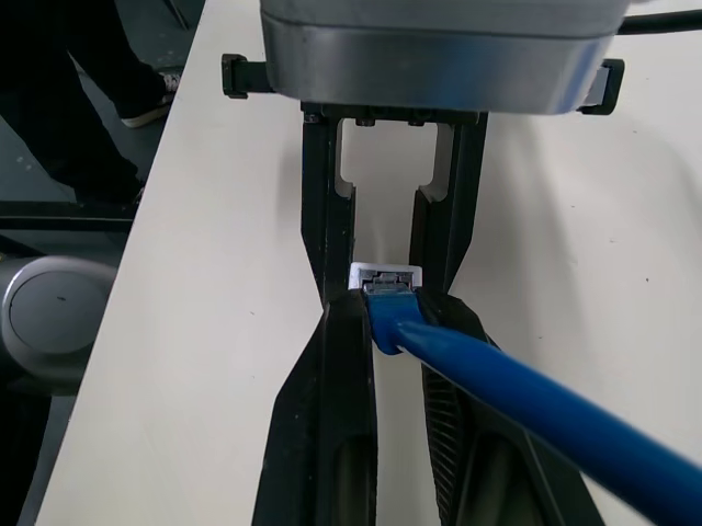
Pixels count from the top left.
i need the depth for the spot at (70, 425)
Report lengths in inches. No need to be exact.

6 in

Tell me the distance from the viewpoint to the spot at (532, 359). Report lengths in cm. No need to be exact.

14 cm

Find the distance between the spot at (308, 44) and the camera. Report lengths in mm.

64 mm

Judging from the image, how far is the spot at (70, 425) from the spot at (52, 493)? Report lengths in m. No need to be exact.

0.02 m

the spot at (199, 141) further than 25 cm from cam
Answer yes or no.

No

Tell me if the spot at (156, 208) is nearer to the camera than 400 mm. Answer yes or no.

Yes

